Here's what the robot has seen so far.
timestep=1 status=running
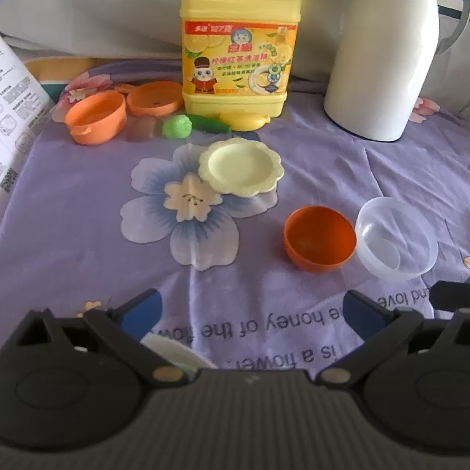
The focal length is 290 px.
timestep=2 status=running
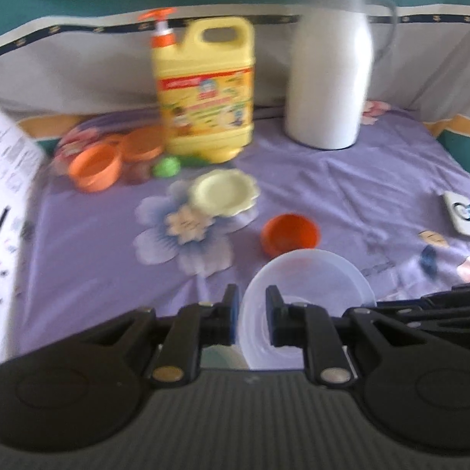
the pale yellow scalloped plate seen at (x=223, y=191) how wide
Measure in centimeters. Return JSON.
{"value_cm": 10.7}
